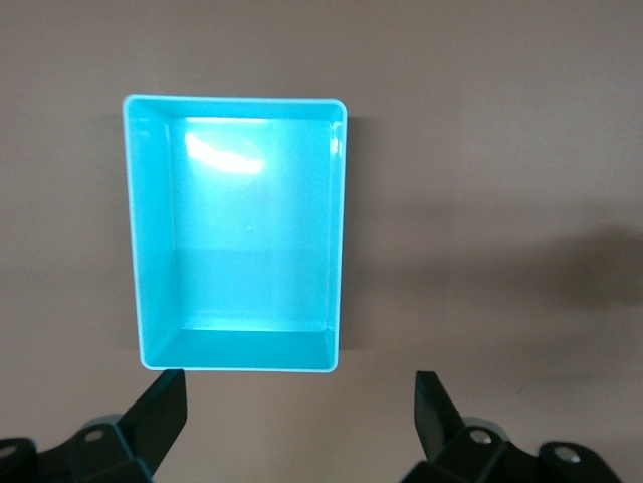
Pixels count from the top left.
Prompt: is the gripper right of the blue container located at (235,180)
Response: yes

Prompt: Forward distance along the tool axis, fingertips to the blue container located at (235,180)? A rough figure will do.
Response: Around 0.38 m forward.

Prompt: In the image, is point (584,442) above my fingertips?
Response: No.

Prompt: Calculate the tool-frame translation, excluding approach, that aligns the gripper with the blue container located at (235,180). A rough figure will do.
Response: It's 0.11 m left and 0.12 m up in the gripper's frame.

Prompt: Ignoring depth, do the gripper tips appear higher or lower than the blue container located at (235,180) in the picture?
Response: The gripper tips are lower in the picture.

